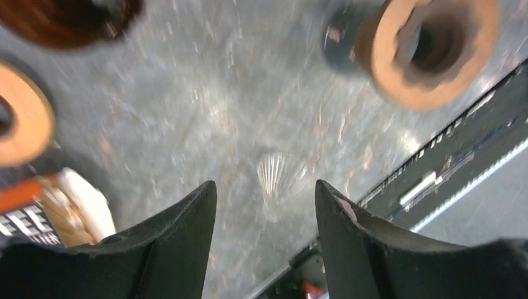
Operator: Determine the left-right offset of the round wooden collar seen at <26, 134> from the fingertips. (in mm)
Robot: Left 267 millimetres
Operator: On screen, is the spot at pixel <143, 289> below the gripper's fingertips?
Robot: Yes
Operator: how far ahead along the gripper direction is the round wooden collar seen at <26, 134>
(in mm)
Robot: 124 millimetres
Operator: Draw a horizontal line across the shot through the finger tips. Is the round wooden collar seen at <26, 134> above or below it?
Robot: Above
